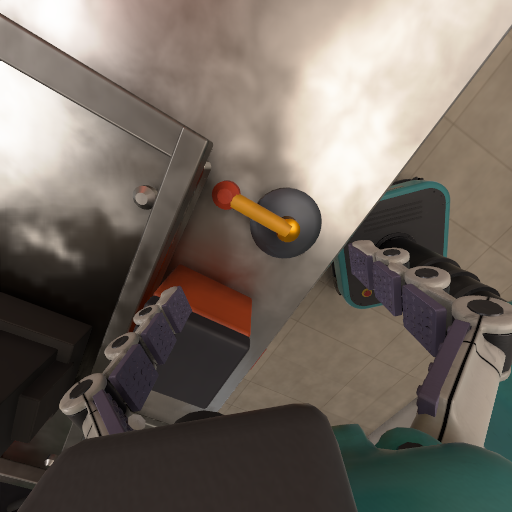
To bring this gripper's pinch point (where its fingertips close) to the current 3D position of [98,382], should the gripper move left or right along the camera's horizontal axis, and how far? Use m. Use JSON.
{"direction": "left", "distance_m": 0.067}

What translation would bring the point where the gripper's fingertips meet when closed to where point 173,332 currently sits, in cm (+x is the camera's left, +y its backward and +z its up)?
(6.0, 0.9, -3.4)

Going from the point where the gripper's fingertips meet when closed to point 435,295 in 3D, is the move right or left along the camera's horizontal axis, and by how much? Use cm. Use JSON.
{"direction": "right", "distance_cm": 6.0}

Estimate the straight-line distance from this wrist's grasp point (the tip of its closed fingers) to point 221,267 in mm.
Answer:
166

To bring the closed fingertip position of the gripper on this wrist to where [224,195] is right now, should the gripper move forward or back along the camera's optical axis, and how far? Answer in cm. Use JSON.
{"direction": "forward", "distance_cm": 7.6}

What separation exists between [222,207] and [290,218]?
0.253 ft

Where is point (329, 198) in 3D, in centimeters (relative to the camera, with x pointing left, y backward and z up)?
(-9.2, -26.7, 7.2)

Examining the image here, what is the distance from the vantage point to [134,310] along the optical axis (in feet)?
0.819

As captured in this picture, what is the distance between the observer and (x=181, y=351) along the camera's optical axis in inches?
9.18

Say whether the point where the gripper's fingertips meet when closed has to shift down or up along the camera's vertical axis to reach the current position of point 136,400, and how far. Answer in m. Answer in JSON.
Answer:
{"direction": "down", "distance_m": 0.046}

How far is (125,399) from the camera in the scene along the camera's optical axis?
90 mm

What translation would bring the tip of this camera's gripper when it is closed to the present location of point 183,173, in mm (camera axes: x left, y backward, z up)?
(71, -44, 90)

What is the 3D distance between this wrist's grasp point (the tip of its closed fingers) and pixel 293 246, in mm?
134

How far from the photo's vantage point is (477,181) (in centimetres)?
106.3

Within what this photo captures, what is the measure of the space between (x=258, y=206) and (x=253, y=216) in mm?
12

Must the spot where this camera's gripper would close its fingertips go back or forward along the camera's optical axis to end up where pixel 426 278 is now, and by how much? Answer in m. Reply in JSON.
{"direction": "back", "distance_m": 0.063}

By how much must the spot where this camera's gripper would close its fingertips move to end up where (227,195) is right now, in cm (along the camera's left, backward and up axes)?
(3.6, -7.6, 8.0)

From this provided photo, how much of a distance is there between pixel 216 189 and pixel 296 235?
102 millimetres

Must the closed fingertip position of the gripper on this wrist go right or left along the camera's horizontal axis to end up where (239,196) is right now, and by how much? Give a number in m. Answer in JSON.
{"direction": "left", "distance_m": 0.024}

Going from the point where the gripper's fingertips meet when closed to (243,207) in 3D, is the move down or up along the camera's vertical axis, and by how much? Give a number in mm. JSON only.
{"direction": "up", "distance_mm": 68}
